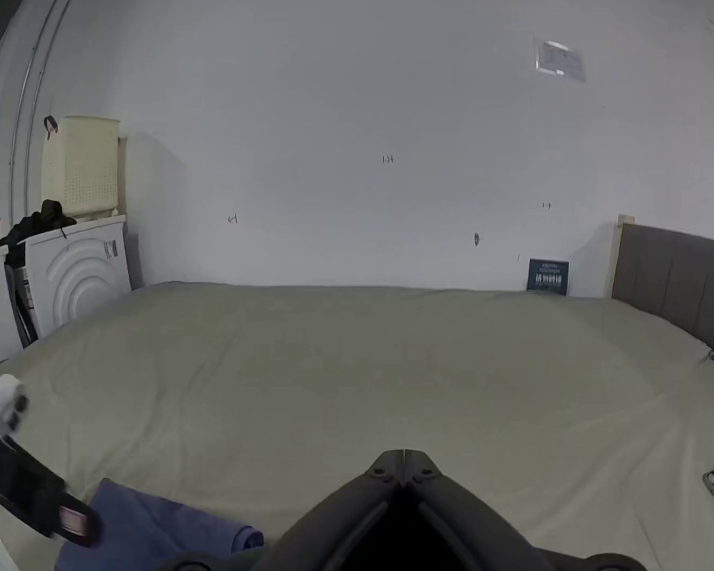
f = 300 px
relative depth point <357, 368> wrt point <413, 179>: -20.8 in.
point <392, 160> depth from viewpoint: 41.1 in.
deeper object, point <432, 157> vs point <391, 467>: Point <432, 157>.
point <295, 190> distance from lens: 44.6 in.
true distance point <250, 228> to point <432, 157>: 29.7 in.
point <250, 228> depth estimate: 47.3 in.
